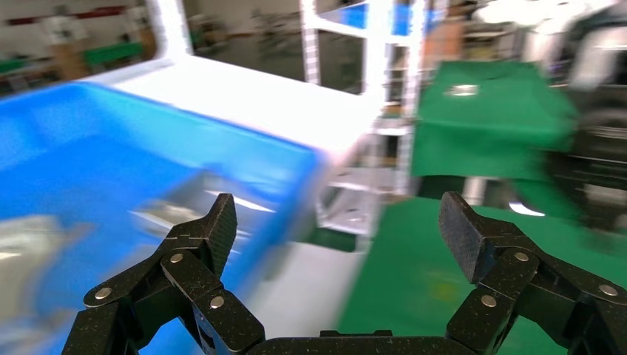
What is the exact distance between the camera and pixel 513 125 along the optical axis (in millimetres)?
1147

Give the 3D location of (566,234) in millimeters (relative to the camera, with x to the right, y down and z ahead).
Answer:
(525, 111, 663)

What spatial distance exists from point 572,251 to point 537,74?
139.5 centimetres

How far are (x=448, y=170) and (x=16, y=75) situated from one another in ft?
13.560

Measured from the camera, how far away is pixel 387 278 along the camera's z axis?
1.950 feet

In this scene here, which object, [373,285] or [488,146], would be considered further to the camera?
[488,146]

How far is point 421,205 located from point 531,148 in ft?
2.212

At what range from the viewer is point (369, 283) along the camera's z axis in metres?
0.588

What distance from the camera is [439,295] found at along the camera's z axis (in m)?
0.557

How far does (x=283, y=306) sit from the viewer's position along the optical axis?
0.677 m

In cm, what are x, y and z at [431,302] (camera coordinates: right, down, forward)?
(19.9, 20.7, 54.5)

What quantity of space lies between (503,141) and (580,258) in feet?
2.190

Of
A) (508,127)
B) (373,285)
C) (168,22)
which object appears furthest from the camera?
(508,127)

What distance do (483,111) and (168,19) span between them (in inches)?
45.23

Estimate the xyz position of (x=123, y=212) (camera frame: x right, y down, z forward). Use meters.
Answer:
(-0.224, 0.036, 0.374)

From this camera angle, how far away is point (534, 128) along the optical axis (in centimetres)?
112.2

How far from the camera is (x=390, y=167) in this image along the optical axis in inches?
64.86

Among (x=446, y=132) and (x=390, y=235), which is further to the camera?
(x=446, y=132)

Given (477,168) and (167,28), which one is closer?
(167,28)

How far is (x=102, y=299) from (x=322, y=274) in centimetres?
68.7

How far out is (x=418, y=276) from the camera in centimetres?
59.5

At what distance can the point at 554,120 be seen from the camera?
1154 millimetres

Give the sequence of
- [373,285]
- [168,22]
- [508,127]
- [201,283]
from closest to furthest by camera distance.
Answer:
[201,283] → [373,285] → [168,22] → [508,127]
